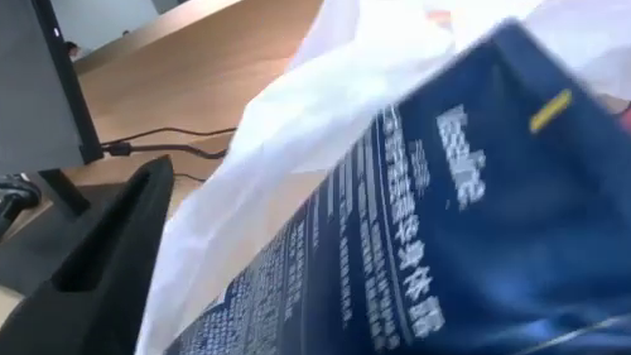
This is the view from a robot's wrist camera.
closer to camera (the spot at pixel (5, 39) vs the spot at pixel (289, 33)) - The spot at pixel (5, 39).
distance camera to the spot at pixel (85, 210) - 510 mm.
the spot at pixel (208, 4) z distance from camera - 353 mm.
